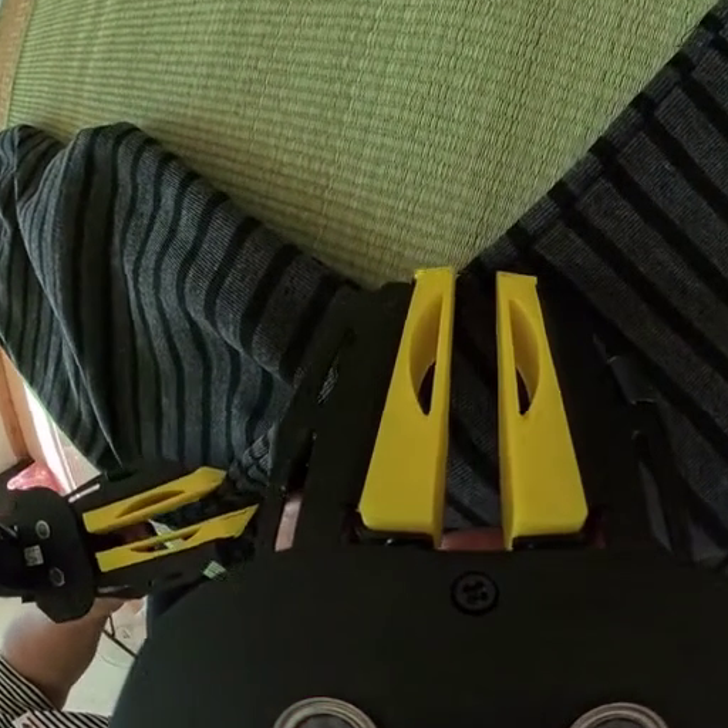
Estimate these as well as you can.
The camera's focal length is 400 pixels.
Depth-wise, which is further back, point (477, 34) or point (569, 556)?
A) point (569, 556)
B) point (477, 34)
Answer: B
Depth-wise, which is further back, point (371, 57) or point (577, 575)?
A) point (577, 575)
B) point (371, 57)
Answer: B
Depth-wise, which is further back, point (404, 260) or point (613, 496)?
A) point (404, 260)
B) point (613, 496)
Answer: A
Does the gap between the lens and point (238, 34) exceed 10 cm?
A) No
B) Yes
Answer: B
